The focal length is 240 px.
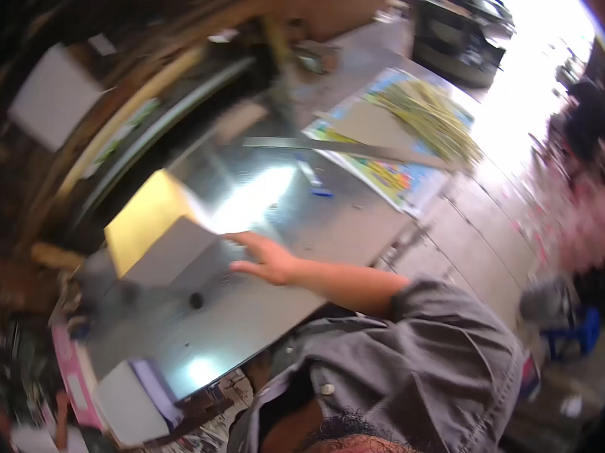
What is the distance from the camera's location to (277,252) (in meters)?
0.441

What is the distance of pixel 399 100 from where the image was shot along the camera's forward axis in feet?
1.771

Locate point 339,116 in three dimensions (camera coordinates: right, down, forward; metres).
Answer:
(0.100, -0.294, 0.571)

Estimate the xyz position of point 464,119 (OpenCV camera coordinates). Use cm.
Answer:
(46.6, -30.0, 49.5)

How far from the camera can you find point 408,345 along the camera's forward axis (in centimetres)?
19.8

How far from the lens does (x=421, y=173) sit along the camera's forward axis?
0.490 m

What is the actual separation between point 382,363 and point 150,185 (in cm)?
53.5

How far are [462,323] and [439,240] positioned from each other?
1.100 metres

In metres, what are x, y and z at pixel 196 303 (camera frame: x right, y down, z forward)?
(-0.249, 0.184, 0.495)

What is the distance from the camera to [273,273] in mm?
402

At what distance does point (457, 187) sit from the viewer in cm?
116.8

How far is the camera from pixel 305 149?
576 millimetres

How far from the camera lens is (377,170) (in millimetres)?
521

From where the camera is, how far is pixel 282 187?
3.068ft
